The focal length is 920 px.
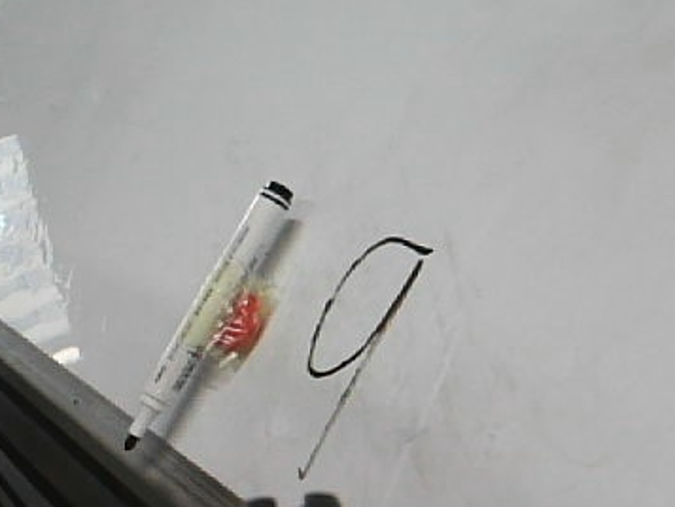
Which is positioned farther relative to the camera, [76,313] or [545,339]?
[76,313]

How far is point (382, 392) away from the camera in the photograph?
1.164ft

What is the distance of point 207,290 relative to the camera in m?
0.418

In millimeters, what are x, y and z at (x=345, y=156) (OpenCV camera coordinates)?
(3, -46, 439)

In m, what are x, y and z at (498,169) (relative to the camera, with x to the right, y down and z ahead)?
(0.064, -0.033, 0.377)

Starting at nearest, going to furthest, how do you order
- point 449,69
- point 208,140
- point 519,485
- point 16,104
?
1. point 519,485
2. point 449,69
3. point 208,140
4. point 16,104

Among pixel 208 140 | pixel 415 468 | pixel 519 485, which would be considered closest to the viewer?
pixel 519 485

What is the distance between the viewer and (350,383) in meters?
0.367

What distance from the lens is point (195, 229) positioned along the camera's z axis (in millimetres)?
487

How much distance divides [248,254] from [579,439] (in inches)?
7.32

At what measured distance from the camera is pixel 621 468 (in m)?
0.284

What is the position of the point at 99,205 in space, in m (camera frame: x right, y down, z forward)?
(-0.147, -0.030, 0.567)

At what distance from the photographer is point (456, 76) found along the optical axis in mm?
417

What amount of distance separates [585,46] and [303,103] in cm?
15.3

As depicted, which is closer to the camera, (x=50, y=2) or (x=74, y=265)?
(x=74, y=265)

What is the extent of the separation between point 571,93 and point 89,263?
0.300 m

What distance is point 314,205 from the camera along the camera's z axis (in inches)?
17.17

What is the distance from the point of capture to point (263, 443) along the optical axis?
1.248 feet

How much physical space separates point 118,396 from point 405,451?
0.605ft

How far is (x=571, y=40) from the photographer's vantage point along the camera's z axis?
0.384 m

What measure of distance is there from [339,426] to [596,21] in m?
0.189

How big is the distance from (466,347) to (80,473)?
346 mm

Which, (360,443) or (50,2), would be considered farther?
(50,2)
